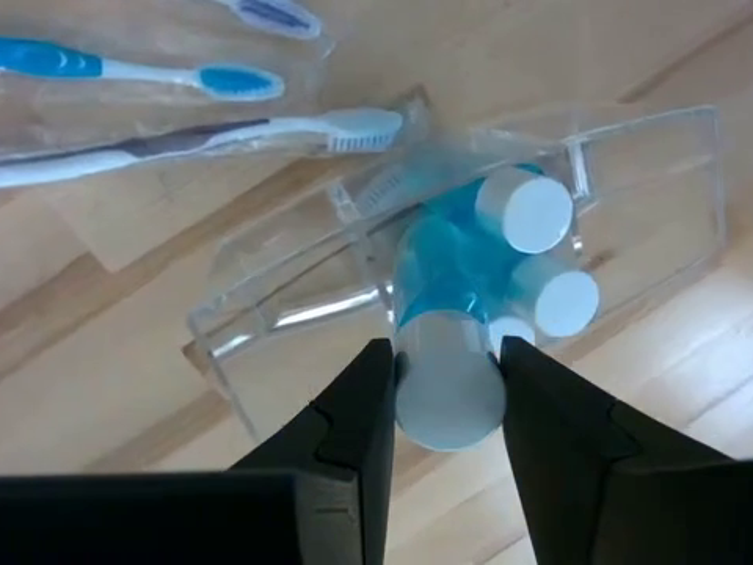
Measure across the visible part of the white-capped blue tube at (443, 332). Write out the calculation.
Physical size ≈ 1.9 cm
Edges: (398, 333), (487, 332)
Apparent size = √((487 - 398)² + (333 - 332)²) = 89 px
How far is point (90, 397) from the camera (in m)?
0.234
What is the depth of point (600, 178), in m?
0.255
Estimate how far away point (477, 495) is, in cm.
31.1
